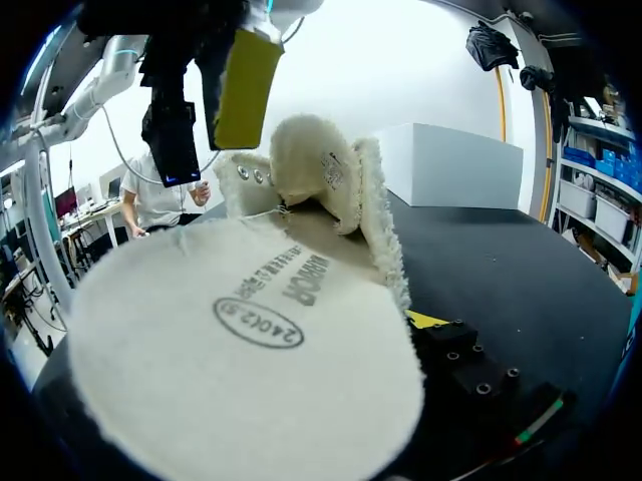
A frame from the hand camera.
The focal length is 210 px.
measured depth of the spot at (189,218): 1.132 metres.
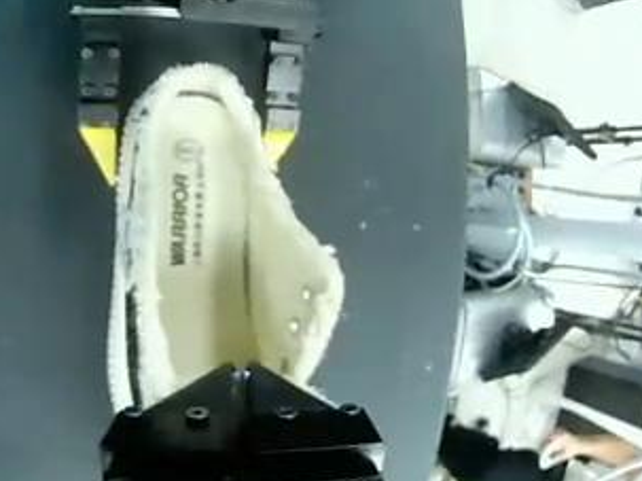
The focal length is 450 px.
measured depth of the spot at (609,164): 1.785 metres.
